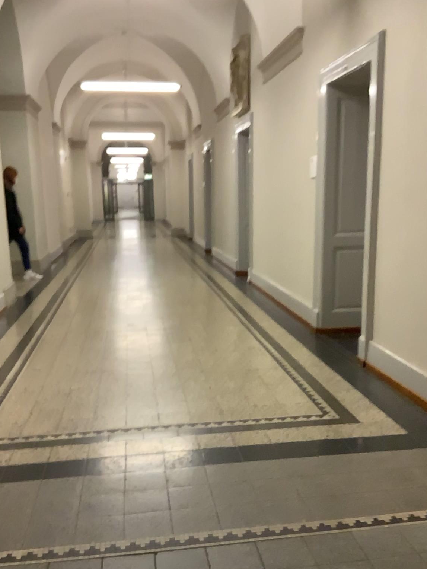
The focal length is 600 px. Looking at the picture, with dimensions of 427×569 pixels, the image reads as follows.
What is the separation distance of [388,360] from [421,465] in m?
1.49

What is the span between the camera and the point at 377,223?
445 cm

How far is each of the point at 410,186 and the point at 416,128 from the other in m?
0.38

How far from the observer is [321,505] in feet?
8.50

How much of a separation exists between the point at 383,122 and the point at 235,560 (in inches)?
129

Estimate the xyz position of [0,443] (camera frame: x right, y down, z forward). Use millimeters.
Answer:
(-1175, 878, 3292)

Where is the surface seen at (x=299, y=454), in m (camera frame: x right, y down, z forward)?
(0.45, 0.89, 3.10)

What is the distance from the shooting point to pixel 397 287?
4283mm

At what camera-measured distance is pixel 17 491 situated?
2754 millimetres

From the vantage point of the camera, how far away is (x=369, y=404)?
3779 millimetres

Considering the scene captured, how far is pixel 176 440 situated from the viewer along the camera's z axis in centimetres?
329

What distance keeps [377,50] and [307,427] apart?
2.87 metres

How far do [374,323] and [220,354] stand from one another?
1.25m

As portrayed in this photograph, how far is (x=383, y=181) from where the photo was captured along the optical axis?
4.36 m

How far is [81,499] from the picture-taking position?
2.67 metres

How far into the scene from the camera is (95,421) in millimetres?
3584

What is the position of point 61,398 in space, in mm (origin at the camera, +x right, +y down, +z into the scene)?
(-1004, 759, 3958)
